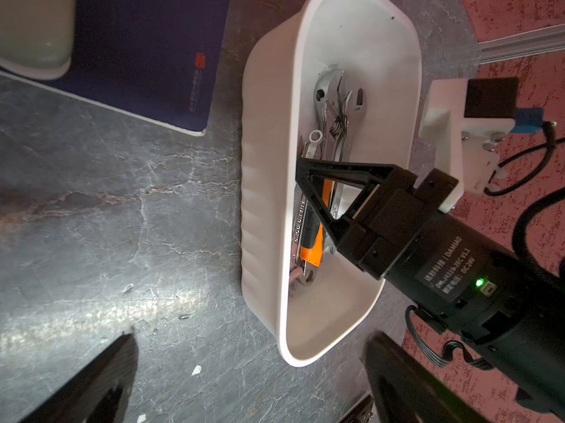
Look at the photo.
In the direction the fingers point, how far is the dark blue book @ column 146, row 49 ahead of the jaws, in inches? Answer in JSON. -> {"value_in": 3.3}
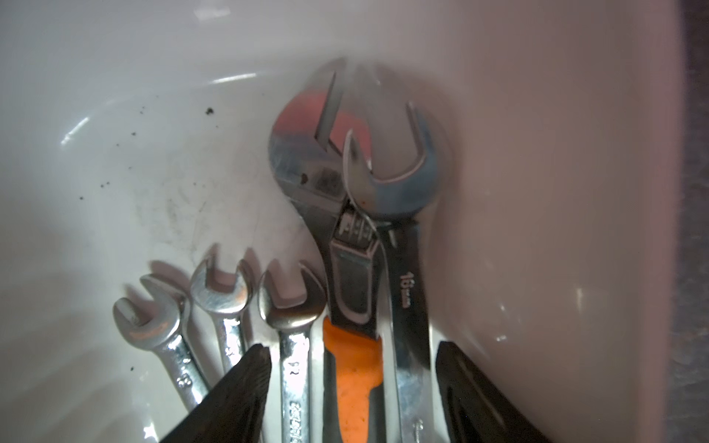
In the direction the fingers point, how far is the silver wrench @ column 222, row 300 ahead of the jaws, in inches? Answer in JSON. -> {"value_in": 0.6}
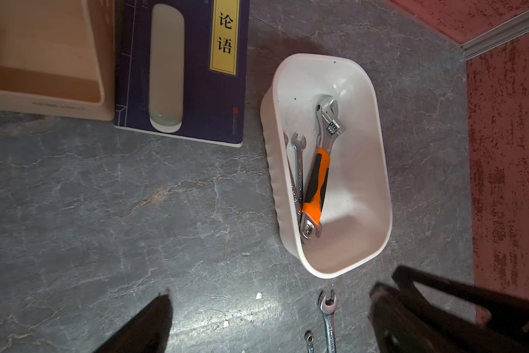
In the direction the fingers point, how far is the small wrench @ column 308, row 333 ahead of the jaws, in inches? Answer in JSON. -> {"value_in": 4.7}
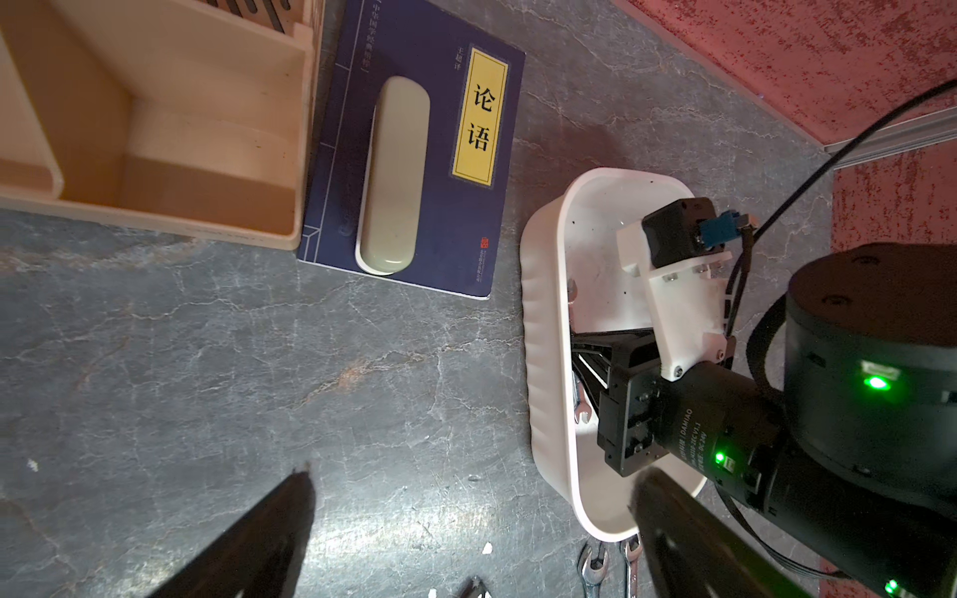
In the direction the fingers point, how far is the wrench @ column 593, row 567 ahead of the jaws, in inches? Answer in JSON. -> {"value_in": 4.3}
